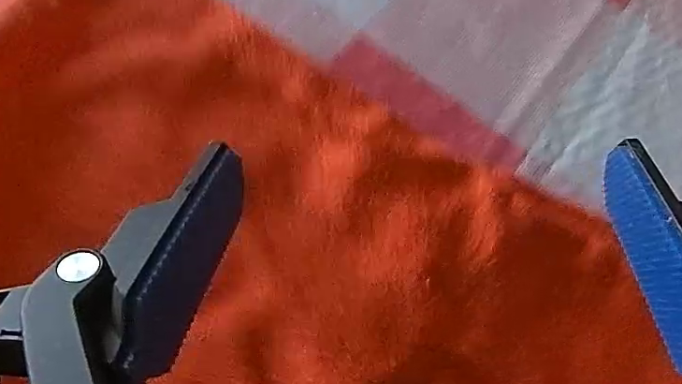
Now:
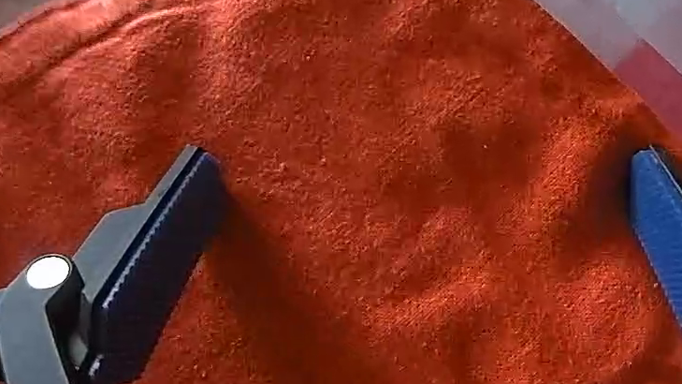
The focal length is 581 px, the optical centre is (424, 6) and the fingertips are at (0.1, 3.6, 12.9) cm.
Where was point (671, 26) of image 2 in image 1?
[389, 18]
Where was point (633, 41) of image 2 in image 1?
[350, 37]
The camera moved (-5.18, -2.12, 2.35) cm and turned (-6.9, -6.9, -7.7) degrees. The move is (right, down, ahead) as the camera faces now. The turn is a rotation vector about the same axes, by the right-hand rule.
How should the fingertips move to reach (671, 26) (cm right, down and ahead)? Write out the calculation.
Same point in image 1: (389, 18)
Lens distortion: large, but it mostly cancels out here
With the camera's turn undone = (389, 18) rotated by (6.9, 6.9, 7.7) degrees = (462, -52)
Parallax in x = 462 - 671 = -209 px
Pixels from centre = 462 - 424 = 38 px
Depth = (focal length × move right - pixels from centre × move ahead) / parallax = (581 × (-5.18) - 38 × 2.35) / (-209) = (-3009.58 - 89.3) / (-209) = -3098.88 / (-209) = 14.8 cm
Right of the camera ≈ 6.7 cm
Down from the camera ≈ 0.5 cm
Offset = (right, down, depth) - fingertips = (6.7, 0.5, 14.8) - (0.1, 3.6, 12.9) = (6.6, -3.1, 1.9) cm
Between the fingers? no
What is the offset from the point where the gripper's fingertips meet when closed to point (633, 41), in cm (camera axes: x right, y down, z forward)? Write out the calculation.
Same point in image 1: (350, 37)
Lens distortion: small
With the camera's turn undone = (350, 37) rotated by (6.9, 6.9, 7.7) degrees = (421, -38)
Parallax in x = 421 - 633 = -212 px
Pixels from centre = 421 - 424 = -3 px
Depth = (focal length × move right - pixels from centre × move ahead) / parallax = (581 × (-5.18) - (-3) × 2.35) / (-212) = (-3009.58 - (-7.05)) / (-212) = -3002.53 / (-212) = 14.2 cm
Right of the camera ≈ 5.4 cm
Down from the camera ≈ 0.9 cm
Offset = (right, down, depth) - fingertips = (5.4, 0.9, 14.2) - (0.1, 3.6, 12.9) = (5.3, -2.7, 1.3) cm
Between the fingers? no
